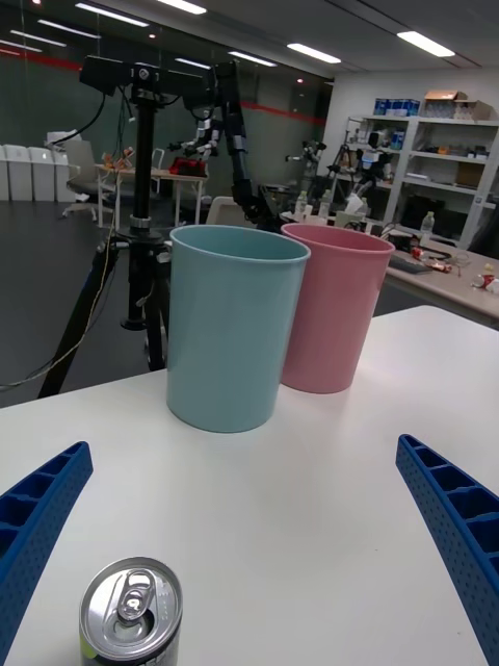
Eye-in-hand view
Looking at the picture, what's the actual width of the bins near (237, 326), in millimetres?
141 millimetres
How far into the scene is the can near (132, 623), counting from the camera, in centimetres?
20.7 centimetres
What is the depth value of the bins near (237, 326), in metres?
0.437 metres
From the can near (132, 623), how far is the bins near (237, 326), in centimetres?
28.3 centimetres
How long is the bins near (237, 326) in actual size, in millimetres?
270 millimetres
